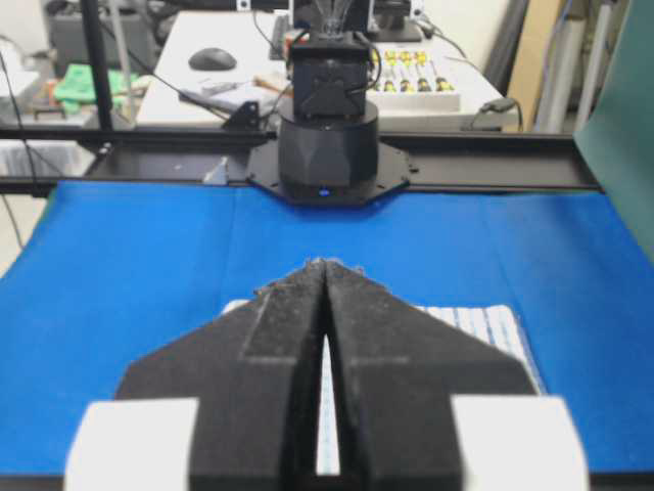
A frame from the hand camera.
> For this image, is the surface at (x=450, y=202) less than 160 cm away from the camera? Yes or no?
Yes.
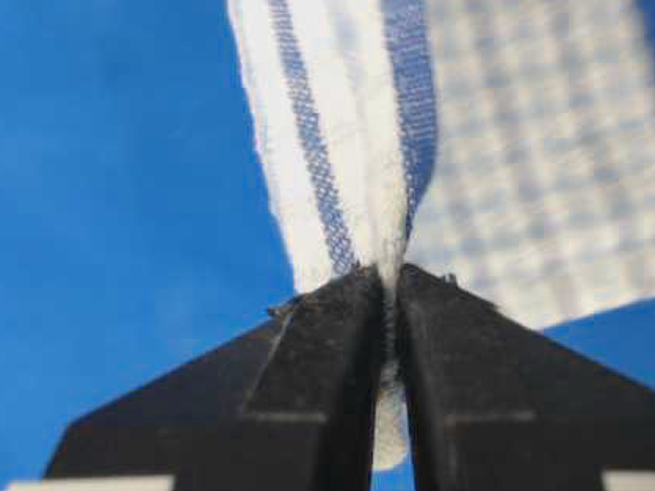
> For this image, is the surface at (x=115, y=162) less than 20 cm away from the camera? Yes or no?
No.
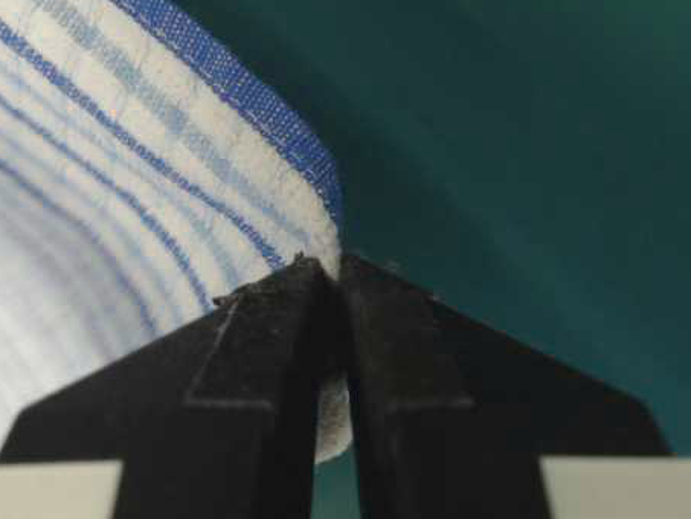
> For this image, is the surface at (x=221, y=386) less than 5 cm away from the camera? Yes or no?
No.
